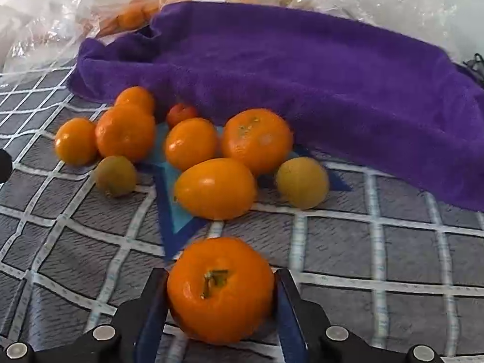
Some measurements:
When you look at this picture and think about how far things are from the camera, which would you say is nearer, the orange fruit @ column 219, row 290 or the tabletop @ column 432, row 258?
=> orange fruit
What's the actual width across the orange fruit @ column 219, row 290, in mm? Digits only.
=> 36
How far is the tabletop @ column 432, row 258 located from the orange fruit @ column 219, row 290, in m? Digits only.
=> 0.119
